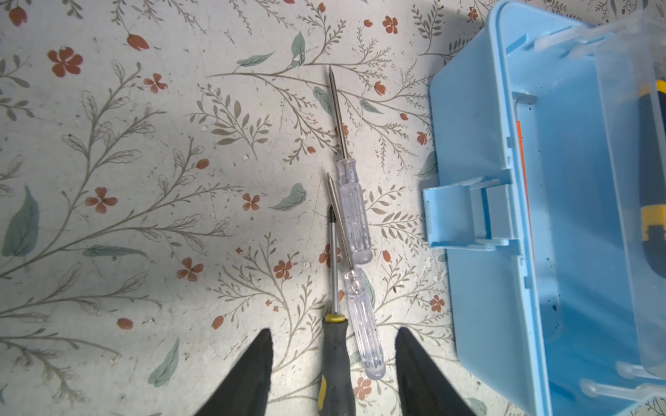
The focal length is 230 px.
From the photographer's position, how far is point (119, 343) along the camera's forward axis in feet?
0.442

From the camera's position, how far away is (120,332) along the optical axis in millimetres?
135

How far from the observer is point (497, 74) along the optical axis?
0.484ft

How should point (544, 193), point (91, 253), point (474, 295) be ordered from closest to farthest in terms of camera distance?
point (91, 253)
point (474, 295)
point (544, 193)

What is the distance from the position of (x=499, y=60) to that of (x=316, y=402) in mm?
247

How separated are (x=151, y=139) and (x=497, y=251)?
235 millimetres

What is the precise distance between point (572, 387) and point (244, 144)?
0.945ft

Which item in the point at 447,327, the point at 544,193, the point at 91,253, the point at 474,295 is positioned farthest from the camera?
the point at 544,193

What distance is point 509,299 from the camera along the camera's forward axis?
149 mm

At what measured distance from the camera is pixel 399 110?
20.7 cm

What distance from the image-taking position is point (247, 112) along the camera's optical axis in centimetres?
16.8

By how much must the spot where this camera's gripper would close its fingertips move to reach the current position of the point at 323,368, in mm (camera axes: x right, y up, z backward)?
(-6, -50, -63)

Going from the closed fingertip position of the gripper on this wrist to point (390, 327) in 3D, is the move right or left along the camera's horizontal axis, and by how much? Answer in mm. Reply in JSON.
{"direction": "right", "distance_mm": 46}

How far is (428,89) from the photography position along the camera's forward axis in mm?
220

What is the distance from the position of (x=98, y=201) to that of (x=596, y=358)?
15.24 inches

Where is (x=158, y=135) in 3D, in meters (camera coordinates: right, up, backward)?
(-0.112, 0.044, -0.149)

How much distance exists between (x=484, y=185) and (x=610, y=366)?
185mm

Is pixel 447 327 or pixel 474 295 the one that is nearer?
pixel 474 295

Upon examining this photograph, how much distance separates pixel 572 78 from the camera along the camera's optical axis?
0.223 metres

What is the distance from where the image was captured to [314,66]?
0.612ft

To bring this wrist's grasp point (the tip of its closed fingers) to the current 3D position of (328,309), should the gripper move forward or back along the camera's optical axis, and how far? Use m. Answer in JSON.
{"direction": "forward", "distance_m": 0.080}

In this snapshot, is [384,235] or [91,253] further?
[384,235]

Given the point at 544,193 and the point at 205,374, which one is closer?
the point at 205,374

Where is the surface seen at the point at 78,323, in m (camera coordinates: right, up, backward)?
(-0.142, -0.060, -0.130)

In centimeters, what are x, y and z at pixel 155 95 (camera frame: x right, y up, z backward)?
(-11.5, 6.8, -15.1)

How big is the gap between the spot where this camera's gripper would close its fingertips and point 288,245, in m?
0.085

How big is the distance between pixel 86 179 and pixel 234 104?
0.096m
